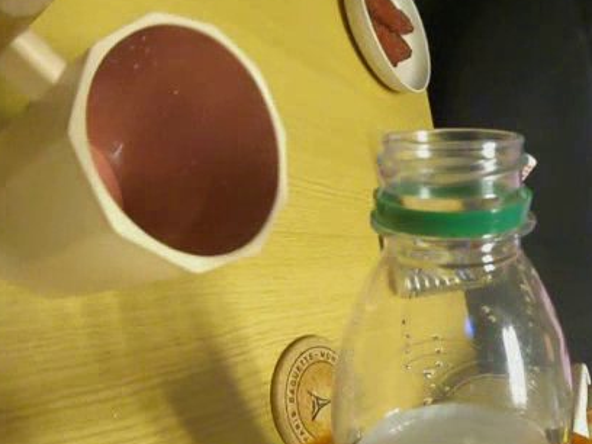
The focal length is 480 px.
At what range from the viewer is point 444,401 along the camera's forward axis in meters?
0.089

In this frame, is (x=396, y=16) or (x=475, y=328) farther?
(x=396, y=16)

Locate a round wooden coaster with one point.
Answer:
(305, 392)

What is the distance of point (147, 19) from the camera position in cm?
12.3

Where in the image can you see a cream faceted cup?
(135, 157)

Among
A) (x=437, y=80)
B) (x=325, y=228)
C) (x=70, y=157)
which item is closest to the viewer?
(x=70, y=157)

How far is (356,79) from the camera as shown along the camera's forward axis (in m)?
0.541

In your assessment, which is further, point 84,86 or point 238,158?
point 238,158

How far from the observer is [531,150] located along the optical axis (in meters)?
0.634

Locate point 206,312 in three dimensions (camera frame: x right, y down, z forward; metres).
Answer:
(-0.058, 0.062, 0.287)

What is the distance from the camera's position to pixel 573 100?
0.597 meters

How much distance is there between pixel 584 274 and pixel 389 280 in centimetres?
62.7

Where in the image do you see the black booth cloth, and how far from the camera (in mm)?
[563,63], 605 mm

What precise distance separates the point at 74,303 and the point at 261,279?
148 mm

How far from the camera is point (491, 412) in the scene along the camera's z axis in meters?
0.085

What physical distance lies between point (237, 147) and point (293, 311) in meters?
0.202

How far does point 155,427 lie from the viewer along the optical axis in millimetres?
227

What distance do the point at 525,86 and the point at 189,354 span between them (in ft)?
2.111

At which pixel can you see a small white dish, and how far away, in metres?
(386, 25), 0.599 metres

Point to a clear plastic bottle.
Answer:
[451, 353]

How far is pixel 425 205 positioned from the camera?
0.287 feet

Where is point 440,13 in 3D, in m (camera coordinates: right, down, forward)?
(0.226, -0.428, 0.744)
